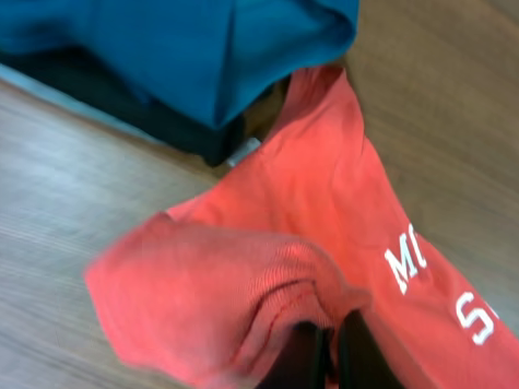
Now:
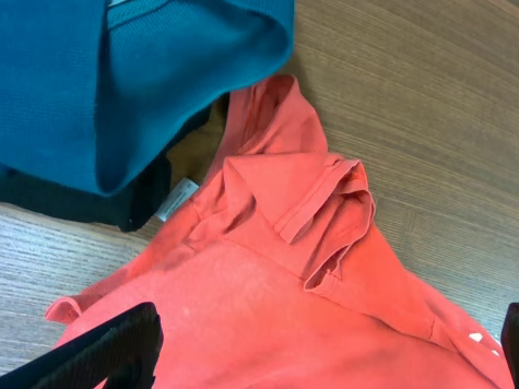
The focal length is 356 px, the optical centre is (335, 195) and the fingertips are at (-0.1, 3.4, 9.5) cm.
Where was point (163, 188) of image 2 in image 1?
[239, 137]
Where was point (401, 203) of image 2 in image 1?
[417, 180]
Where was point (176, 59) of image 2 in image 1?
[271, 37]
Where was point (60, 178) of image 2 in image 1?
[190, 108]
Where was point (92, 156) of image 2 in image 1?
[213, 94]
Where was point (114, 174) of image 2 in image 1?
[220, 113]
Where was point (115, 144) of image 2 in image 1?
[225, 91]
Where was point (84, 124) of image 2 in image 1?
[213, 68]
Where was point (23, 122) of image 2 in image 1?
[174, 63]
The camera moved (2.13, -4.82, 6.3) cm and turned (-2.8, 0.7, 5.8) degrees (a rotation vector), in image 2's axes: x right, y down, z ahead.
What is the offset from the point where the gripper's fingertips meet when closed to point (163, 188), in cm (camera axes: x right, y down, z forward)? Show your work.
In image 1: (239, 137)
Lens distortion: small
Without the rotation = (239, 137) rotated by (2.8, -0.7, -5.8) degrees = (227, 129)
Disparity in x = 227 − 163 = 64 px
Pixels from centre = 227 − 335 = -108 px
Depth = (focal length × move right − pixels from centre × move ahead) ÷ disparity = (356 × 2.13 − (-108) × 6.3) ÷ 64 = (758.28 − (-680.4)) ÷ 64 = 1438.68 ÷ 64 = 22.5 cm
Right of the camera = (x − centre x) × depth ÷ focal length = (163 − 335) × 22.5 ÷ 356 = -10.9 cm
Down from the camera = (y − centre y) × depth ÷ focal length = (188 − 195) × 22.5 ÷ 356 = -0.4 cm
Offset = (right, down, depth) − fingertips = (-10.9, -0.4, 22.5) − (-0.1, 3.4, 9.5) = (-10.8, -3.8, 13.0) cm
Between the fingers? no
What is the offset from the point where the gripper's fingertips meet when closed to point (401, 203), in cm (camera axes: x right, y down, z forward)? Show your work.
In image 1: (417, 180)
Lens distortion: small
Without the rotation = (417, 180) rotated by (2.8, -0.7, -5.8) degrees = (410, 155)
Disparity in y = 155 − 203 = -48 px
Pixels from centre = 155 − 195 = -40 px
Depth = (focal length × move down − pixels from centre × move ahead) ÷ disparity = (356 × (-4.82) − (-40) × 6.3) ÷ (-48) = (-1715.92 − (-252)) ÷ (-48) = -1463.92 ÷ (-48) = 30.5 cm
Right of the camera = (x − centre x) × depth ÷ focal length = (401 − 335) × 30.5 ÷ 356 = 5.7 cm
Down from the camera = (y − centre y) × depth ÷ focal length = (203 − 195) × 30.5 ÷ 356 = 0.7 cm
Offset = (right, down, depth) − fingertips = (5.7, 0.7, 30.5) − (-0.1, 3.4, 9.5) = (5.8, -2.7, 21.0) cm
Between the fingers? no
